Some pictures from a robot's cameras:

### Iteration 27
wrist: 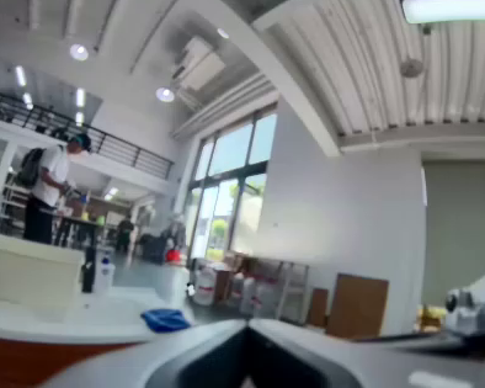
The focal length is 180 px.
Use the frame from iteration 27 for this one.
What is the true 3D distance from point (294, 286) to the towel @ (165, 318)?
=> Estimated: 1.89m.

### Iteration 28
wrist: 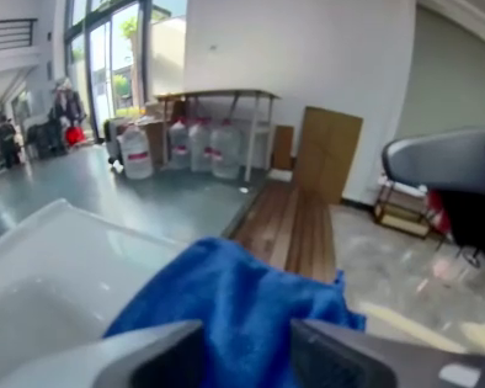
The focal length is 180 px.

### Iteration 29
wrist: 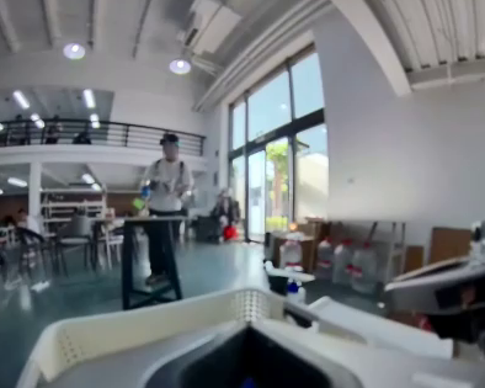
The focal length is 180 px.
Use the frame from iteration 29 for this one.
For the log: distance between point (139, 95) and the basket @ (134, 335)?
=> Close to 7.01m.
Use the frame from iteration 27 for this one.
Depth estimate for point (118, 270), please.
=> It's roughly 2.79m from the lens.
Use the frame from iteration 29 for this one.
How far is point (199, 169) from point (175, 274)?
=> Looks like 5.18m.
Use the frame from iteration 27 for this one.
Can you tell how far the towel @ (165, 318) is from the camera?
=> About 0.45m.
